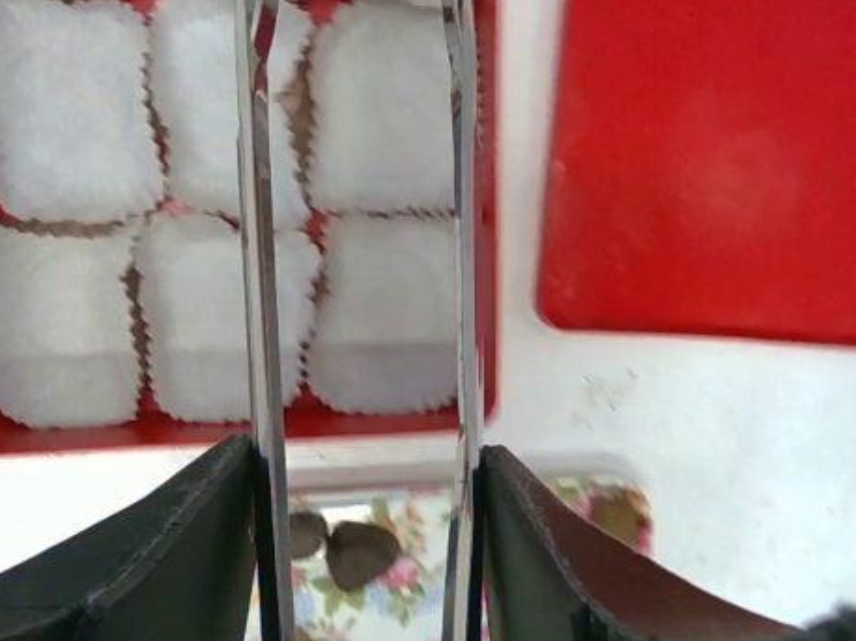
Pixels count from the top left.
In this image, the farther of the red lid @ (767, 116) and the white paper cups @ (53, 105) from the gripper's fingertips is the red lid.
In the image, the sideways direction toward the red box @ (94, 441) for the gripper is left.
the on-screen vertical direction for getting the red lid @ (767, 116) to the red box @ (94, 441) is down
